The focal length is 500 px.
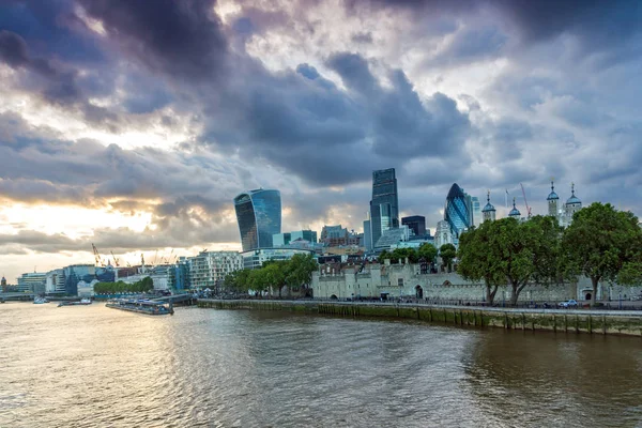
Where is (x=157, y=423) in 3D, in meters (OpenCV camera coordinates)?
(-10.51, 13.47, 32.28)

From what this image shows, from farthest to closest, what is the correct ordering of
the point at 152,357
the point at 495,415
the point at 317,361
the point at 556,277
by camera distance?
1. the point at 556,277
2. the point at 152,357
3. the point at 317,361
4. the point at 495,415

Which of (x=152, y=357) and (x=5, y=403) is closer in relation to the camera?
(x=5, y=403)

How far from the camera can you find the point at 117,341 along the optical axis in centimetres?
7450

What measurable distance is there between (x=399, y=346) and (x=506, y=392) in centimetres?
2055

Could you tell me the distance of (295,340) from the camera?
64062 millimetres

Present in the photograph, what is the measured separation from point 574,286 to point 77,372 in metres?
68.9

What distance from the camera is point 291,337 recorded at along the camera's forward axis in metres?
67.6

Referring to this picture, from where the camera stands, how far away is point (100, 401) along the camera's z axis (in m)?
38.2

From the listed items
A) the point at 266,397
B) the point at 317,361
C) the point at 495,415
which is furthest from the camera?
the point at 317,361

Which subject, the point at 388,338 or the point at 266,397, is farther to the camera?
the point at 388,338

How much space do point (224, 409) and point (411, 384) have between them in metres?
13.9

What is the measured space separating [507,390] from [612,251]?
33.2 m

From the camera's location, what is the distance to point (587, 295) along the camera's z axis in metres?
75.8

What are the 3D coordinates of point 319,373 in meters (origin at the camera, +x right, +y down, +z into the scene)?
(-0.14, 13.70, 42.94)

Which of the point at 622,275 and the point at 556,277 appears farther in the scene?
the point at 556,277

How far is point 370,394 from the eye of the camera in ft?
117

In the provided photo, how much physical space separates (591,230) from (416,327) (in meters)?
25.8

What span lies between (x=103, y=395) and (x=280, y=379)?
14225mm

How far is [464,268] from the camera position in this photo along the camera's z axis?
7744cm

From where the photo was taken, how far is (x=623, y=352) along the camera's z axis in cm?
4422

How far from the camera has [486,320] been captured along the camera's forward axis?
224ft

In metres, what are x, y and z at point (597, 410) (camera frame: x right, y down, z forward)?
(16.39, 11.63, 29.70)
